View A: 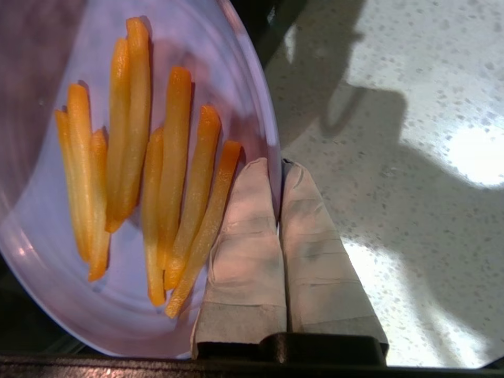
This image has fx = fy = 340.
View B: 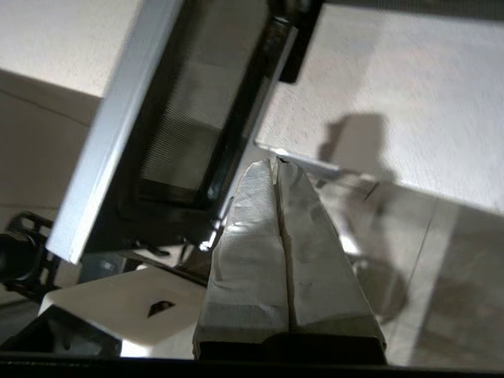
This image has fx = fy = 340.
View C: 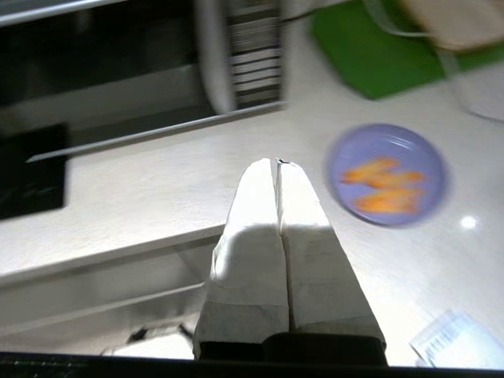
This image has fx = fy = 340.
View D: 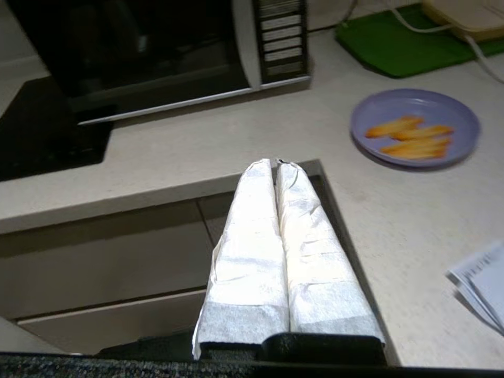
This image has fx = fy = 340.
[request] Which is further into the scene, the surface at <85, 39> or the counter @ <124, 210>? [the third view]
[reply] The farther one is the counter @ <124, 210>.
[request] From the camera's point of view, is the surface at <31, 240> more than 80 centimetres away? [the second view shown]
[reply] no
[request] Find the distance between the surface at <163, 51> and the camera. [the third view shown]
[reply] It's 48.2 centimetres away.
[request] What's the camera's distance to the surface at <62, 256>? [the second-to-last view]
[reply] Its depth is about 56.2 centimetres.
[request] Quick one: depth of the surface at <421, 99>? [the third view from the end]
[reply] It's roughly 46.1 centimetres from the lens.
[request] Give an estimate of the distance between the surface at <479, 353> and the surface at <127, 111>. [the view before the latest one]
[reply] approx 63.2 centimetres
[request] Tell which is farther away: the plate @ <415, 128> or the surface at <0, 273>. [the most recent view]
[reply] That would be the surface at <0, 273>.
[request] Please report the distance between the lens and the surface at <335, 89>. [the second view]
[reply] Its depth is about 48.9 centimetres.
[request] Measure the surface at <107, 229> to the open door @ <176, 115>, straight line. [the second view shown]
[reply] Just about 11.4 centimetres.
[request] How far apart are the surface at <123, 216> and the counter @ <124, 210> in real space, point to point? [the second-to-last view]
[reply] Straight line: 1.1 centimetres.
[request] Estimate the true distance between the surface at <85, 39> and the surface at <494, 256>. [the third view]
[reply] ~67.5 centimetres
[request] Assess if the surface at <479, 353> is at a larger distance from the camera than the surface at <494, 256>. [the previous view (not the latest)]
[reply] no
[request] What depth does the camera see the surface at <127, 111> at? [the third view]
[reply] I'd say 55.5 centimetres.
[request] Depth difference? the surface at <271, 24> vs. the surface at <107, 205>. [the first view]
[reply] My estimate is 4.2 centimetres.
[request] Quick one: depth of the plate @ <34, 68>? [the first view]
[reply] The plate @ <34, 68> sits about 17.7 centimetres away.
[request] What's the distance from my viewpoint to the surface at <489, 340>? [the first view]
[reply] Estimated at 21.7 centimetres.
